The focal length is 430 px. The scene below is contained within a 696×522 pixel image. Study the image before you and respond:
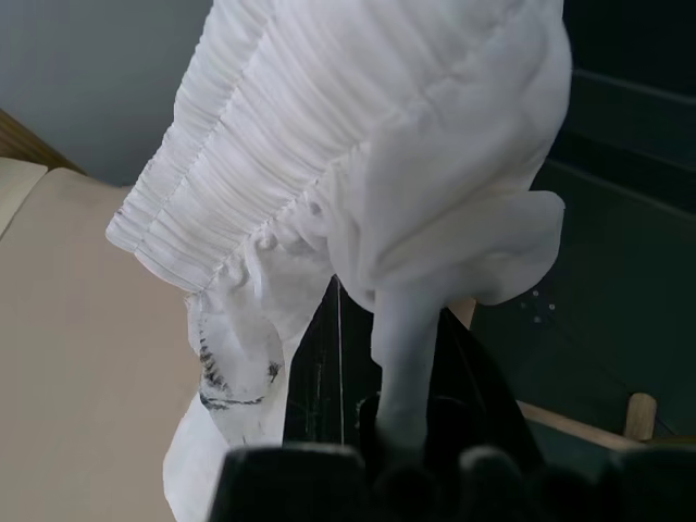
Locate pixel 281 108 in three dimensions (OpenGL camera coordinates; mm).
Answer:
(-12, 29, -80)

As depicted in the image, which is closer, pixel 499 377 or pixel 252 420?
pixel 499 377

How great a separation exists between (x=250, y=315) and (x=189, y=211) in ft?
0.100

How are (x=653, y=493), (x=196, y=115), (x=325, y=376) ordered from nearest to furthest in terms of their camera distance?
(x=653, y=493)
(x=325, y=376)
(x=196, y=115)

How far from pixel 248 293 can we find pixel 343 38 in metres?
0.065

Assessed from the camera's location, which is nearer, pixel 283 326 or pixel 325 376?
pixel 325 376

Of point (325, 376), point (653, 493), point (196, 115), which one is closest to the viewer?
point (653, 493)

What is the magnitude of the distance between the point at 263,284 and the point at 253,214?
1.7 cm

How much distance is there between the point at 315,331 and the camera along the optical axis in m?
0.071

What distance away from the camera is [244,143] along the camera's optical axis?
9.0 cm

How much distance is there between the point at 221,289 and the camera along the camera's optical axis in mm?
113

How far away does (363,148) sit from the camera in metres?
0.071

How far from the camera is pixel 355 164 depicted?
72 mm

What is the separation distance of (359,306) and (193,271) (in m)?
0.062

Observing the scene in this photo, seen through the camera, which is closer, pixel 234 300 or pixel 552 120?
pixel 552 120

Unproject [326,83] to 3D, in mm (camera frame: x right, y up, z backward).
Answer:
(-3, 30, -73)

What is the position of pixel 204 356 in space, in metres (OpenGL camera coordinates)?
(-0.036, -0.025, -0.110)

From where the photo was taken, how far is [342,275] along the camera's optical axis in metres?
0.073

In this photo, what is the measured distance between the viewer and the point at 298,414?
2.44 inches

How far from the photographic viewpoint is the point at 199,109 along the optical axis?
0.093 metres

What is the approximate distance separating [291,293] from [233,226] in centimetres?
2.1

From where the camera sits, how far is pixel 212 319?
113mm
